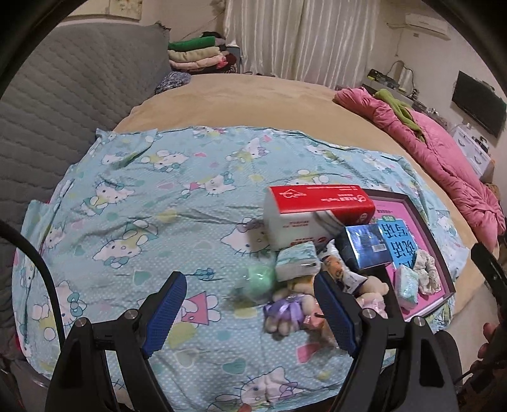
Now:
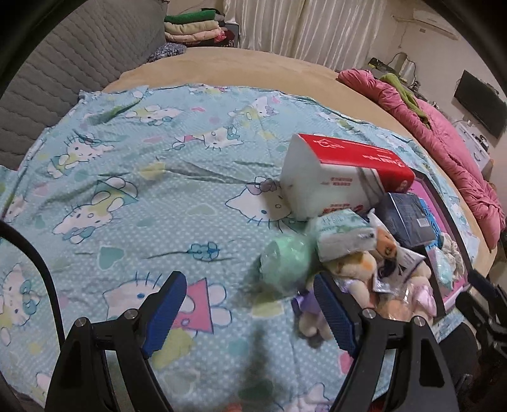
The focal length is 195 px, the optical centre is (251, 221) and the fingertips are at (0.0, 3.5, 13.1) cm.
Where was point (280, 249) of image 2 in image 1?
[249, 274]
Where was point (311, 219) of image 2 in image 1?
[281, 250]
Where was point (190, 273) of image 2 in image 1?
[195, 288]
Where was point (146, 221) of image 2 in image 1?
[165, 253]
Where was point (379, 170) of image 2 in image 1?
[334, 211]
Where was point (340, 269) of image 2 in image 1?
[293, 287]
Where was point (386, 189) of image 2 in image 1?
[344, 223]
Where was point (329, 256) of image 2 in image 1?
[283, 279]
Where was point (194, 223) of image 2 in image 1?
[198, 255]
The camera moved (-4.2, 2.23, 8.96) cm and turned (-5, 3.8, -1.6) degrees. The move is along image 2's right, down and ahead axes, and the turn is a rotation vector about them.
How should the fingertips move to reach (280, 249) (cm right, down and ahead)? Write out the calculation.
Match in image 1: (249, 274)
Lens distortion: small
Corrected for the turn = (249, 274) rotated by (5, -3.8, 1.6) degrees = (235, 256)
Disparity in x = 235 - 280 = -45 px
Pixels from centre = 235 - 251 = -16 px
Depth = (focal length * move right - pixels from centre * move ahead) / disparity = (195 * (-4.2) - (-16) * 8.96) / (-45) = (-819 - (-143.36)) / (-45) = -675.64 / (-45) = 15.0 cm
Right of the camera = (x - centre x) * depth / focal length = (280 - 251) * 15.0 / 195 = 2.2 cm
Down from the camera = (y - centre y) * depth / focal length = (249 - 221) * 15.0 / 195 = 2.2 cm
From the fingertips = (right, down, depth) - fingertips = (2.2, 2.2, 15.0) - (0.0, 3.5, 13.1) = (2.2, -1.3, 1.9) cm
Between the fingers? no
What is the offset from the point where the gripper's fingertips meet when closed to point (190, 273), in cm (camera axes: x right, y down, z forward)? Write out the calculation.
Match in image 1: (195, 288)
Lens distortion: small
Corrected for the turn = (195, 288) rotated by (5, -3.8, 1.6) degrees = (181, 269)
Disparity in x = 181 - 190 = -9 px, too small to triangulate
Depth by eye ~ 16.2 cm
Right of the camera ~ -5.4 cm
Down from the camera ~ 4.6 cm
From the fingertips = (right, down, depth) - fingertips = (-5.4, 4.6, 16.2) - (0.0, 3.5, 13.1) = (-5.4, 1.1, 3.1) cm
Between the fingers? no
